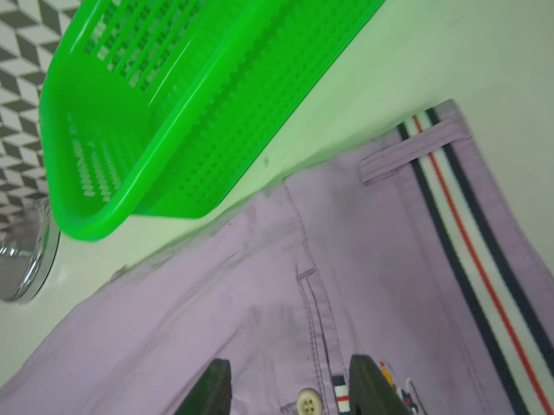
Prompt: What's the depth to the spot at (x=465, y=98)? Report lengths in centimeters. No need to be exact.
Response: Approximately 17 centimeters

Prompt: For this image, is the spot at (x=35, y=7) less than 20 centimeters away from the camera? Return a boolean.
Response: False

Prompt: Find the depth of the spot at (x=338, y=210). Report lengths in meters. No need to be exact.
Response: Approximately 0.18 meters

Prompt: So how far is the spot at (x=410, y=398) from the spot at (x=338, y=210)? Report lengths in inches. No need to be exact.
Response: Approximately 4 inches

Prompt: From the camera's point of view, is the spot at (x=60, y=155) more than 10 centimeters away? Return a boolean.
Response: True

